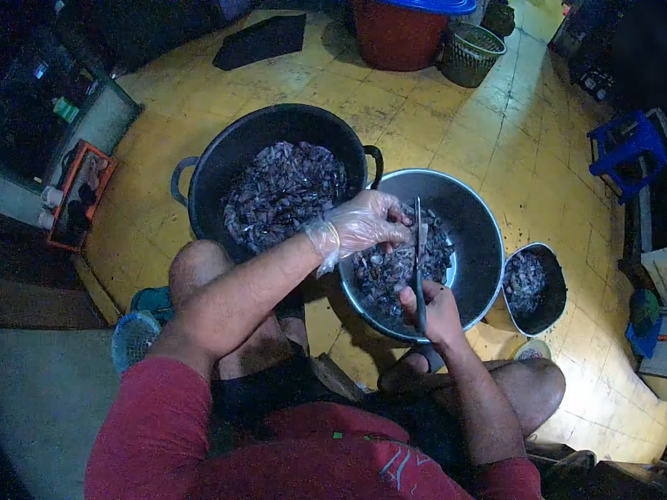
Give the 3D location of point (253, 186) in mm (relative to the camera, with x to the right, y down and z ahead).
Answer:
(-216, -173, 658)

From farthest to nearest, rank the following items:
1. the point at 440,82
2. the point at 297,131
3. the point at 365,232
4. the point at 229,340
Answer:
the point at 440,82 > the point at 297,131 > the point at 365,232 > the point at 229,340

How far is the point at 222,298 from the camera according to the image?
26.9cm

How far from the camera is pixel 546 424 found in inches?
22.20

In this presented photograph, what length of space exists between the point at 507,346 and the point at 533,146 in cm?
88.0

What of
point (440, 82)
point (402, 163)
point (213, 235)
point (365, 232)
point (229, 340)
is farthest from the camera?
point (440, 82)

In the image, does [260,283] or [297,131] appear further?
[297,131]

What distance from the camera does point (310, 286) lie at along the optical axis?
2.529 feet

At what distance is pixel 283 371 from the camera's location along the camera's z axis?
0.406 metres

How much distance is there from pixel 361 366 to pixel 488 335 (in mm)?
421

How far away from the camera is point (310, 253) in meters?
0.309

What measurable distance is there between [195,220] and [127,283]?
2.094 feet

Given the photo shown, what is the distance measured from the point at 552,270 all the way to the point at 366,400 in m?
0.705

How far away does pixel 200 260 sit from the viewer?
33.6 cm

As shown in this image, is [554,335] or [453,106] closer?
[554,335]

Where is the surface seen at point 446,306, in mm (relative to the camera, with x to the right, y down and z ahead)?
(163, 82, 340)

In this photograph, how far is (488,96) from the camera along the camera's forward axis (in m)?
0.884

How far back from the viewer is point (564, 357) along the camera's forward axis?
62.7 cm

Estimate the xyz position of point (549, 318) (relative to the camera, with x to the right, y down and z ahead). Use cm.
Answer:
(64.9, 19.8, 54.7)

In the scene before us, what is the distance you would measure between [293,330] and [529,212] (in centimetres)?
93.5

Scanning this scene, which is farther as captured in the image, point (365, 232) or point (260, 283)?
point (365, 232)

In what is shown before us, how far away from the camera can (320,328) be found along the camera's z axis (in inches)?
28.99

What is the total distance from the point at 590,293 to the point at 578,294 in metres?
0.114
